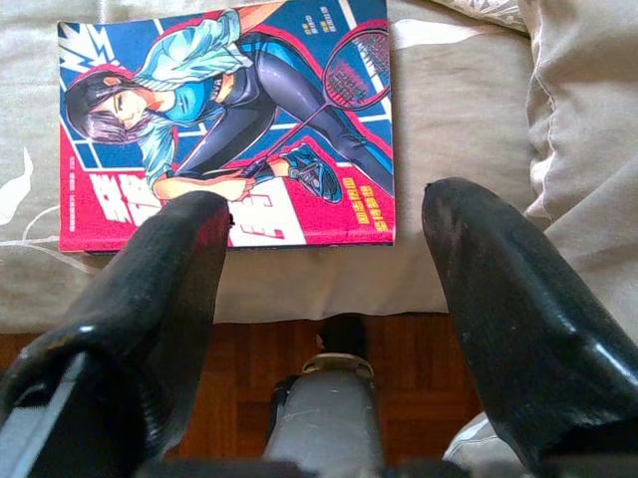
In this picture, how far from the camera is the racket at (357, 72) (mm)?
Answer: Close to 237 millimeters.
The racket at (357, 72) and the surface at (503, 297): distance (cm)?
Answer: Looks like 20.3 centimeters.
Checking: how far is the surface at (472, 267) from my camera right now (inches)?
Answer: Estimated at 3.0 inches.
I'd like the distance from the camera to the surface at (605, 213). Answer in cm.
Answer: Maybe 15.7 centimeters.
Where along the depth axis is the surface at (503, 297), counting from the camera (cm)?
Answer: The surface at (503, 297) sits about 6.5 centimeters away.
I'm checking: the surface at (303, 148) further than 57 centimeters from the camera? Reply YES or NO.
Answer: NO
